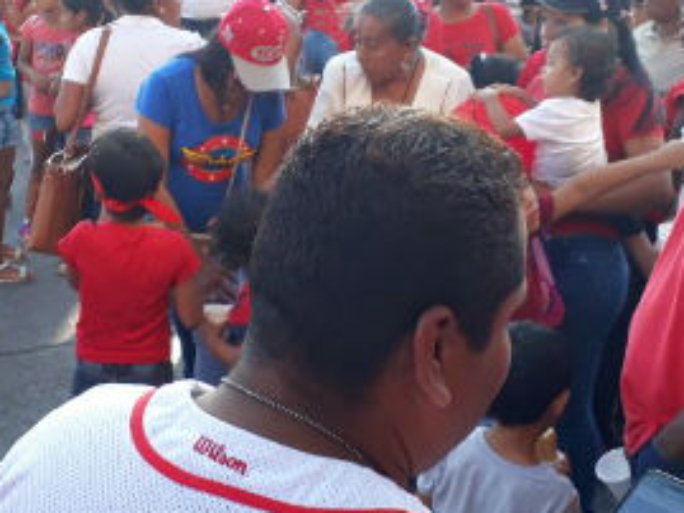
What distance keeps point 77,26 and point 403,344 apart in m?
5.02

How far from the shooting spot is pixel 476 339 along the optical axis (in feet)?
3.98

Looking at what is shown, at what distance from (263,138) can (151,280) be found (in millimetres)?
858

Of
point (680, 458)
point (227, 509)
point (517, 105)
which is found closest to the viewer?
point (227, 509)

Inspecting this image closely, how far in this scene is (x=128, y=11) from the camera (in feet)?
17.2

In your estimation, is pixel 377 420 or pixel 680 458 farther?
pixel 680 458

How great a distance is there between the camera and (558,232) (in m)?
3.83

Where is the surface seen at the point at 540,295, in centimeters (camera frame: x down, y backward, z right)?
(12, -357, 59)

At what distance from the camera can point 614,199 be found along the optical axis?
3742mm

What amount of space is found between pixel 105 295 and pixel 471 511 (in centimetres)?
161

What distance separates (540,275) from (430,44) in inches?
87.3

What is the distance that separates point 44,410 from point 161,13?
1.81 meters

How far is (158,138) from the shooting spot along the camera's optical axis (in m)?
4.25

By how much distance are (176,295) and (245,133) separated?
0.77 metres

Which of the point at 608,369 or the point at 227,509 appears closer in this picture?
the point at 227,509

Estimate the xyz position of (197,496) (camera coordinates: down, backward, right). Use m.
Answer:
(0.22, -1.08, -0.13)

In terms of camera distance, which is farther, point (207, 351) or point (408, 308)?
point (207, 351)

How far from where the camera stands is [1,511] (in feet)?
4.08

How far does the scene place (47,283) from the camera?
6528 millimetres

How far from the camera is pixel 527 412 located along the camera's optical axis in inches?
111

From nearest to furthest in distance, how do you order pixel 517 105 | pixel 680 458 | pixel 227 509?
pixel 227 509, pixel 680 458, pixel 517 105

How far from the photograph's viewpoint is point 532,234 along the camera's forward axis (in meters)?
3.49

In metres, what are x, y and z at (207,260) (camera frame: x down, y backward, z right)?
(0.01, -4.09, -0.46)
